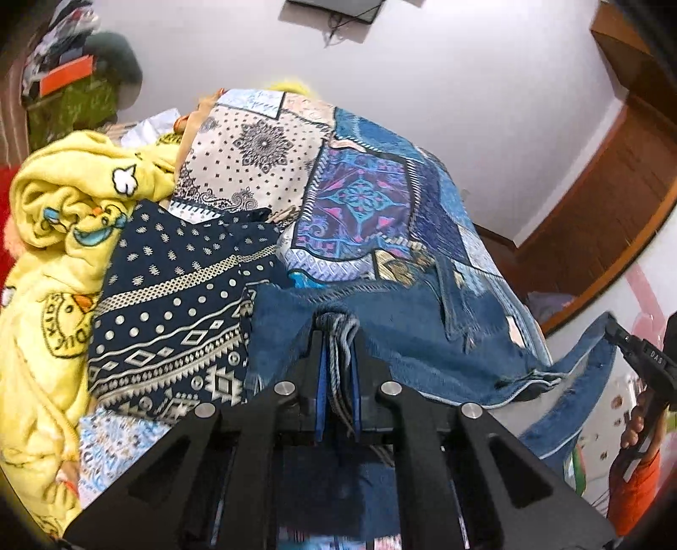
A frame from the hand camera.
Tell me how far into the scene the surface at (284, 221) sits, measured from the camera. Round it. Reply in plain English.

That's 40cm.

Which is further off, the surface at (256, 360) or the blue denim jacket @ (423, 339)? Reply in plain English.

I think the blue denim jacket @ (423, 339).

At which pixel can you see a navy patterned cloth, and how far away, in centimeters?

(178, 296), 23cm

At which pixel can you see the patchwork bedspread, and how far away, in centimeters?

(364, 203), 44cm

